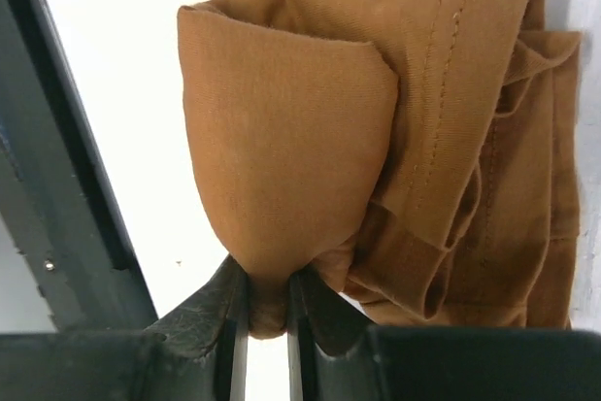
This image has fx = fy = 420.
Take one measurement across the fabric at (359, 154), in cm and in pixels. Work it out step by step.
Real size ≈ 9.4 cm
Endpoints: (192, 160), (572, 148)
Size in pixels = √((572 - 192)² + (160 - 148)²) = 380 px
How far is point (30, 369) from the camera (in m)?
0.032
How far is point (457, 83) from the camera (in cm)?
8.8
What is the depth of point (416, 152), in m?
0.100
